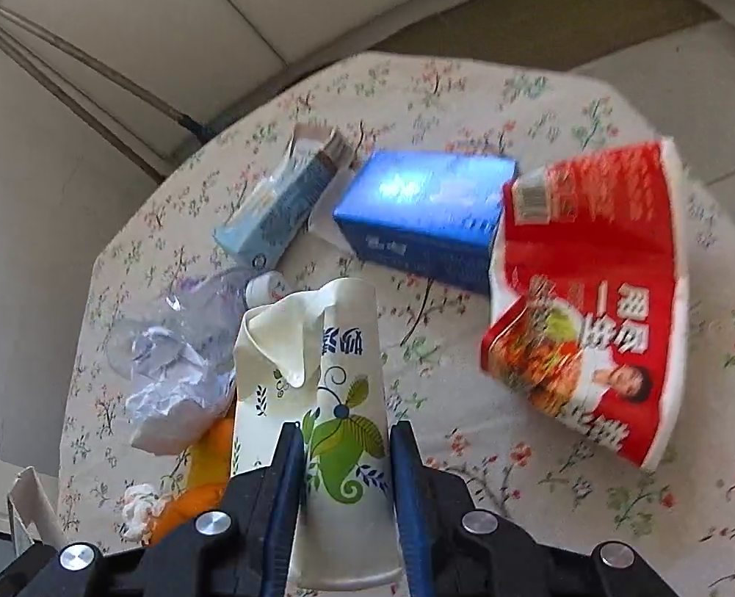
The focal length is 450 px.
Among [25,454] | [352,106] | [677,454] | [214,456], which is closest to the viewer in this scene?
[677,454]

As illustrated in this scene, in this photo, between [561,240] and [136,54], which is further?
[136,54]

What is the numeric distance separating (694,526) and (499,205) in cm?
17.7

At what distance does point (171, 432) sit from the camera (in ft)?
0.804

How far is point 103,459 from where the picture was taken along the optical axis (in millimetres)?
345

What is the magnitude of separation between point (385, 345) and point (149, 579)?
20.8 centimetres

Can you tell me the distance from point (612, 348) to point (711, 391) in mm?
63

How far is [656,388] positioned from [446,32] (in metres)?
0.913

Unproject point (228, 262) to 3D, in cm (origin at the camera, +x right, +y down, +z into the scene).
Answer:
(-11.3, -3.0, 35.9)

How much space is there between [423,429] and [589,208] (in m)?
0.134

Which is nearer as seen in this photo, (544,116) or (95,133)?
(544,116)

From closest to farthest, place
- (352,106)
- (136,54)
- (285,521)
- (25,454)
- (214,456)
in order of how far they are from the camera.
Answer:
(285,521)
(214,456)
(352,106)
(25,454)
(136,54)

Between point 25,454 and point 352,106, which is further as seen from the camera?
point 25,454

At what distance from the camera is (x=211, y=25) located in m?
0.783

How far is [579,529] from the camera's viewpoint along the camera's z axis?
0.165m

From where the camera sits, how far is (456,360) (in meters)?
0.233

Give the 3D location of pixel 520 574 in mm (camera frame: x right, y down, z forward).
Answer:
(25, 44, 60)

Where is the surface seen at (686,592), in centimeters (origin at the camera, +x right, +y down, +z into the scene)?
(13.9, 12.1, 12.5)

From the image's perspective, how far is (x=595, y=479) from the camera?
0.173 m

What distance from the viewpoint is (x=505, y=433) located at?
204mm

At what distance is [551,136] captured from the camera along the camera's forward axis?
0.879ft

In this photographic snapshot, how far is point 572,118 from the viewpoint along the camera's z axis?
26.7 cm

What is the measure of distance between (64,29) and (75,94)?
0.543 feet
